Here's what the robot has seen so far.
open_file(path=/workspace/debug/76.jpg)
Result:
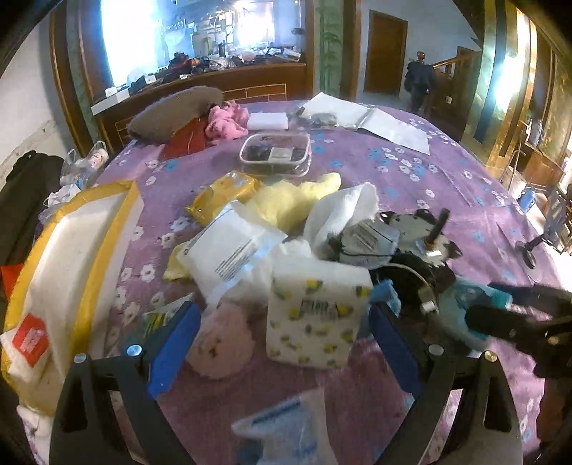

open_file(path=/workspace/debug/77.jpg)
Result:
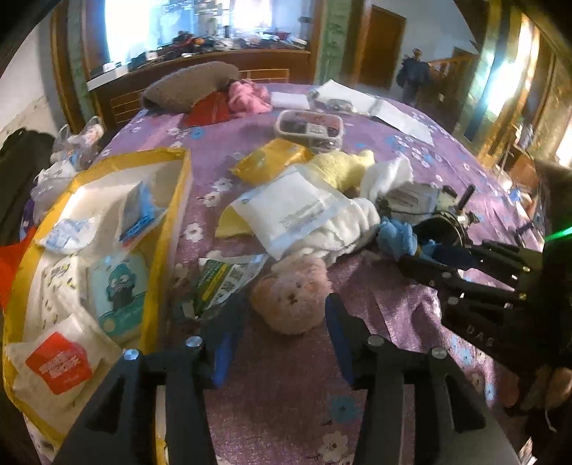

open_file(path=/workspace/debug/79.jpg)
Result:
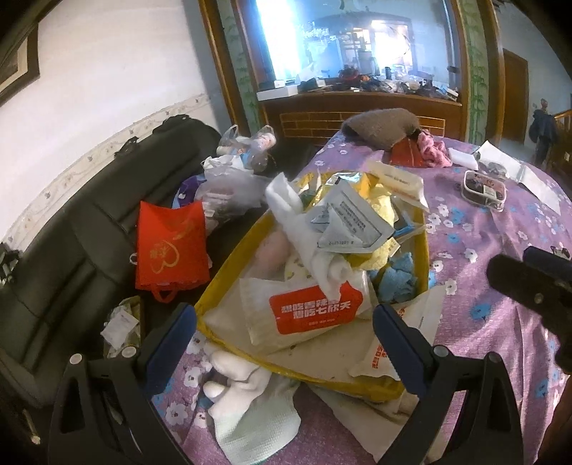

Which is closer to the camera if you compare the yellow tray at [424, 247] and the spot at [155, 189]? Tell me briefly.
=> The closer one is the yellow tray at [424, 247].
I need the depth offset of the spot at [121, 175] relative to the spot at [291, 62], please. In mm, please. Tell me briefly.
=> That's about -345 millimetres.
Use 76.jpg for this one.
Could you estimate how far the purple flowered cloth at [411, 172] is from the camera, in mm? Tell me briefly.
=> The purple flowered cloth at [411, 172] sits about 309 millimetres away.
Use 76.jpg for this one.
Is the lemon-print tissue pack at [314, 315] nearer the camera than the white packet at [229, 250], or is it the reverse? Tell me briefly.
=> Looks like the lemon-print tissue pack.
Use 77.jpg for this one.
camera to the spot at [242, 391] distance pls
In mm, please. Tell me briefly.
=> It's 121 millimetres away.
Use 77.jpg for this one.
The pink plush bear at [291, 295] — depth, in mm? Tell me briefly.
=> 139 millimetres, roughly.
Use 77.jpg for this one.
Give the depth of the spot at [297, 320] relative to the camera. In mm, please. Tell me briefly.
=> Around 136 millimetres.
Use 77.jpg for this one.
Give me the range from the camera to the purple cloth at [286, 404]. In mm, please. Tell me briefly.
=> Maybe 118 millimetres.
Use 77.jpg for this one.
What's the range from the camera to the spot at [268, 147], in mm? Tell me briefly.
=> Depth: 238 millimetres.
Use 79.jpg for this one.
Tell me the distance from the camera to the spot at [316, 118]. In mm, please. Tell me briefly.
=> Approximately 1116 millimetres.
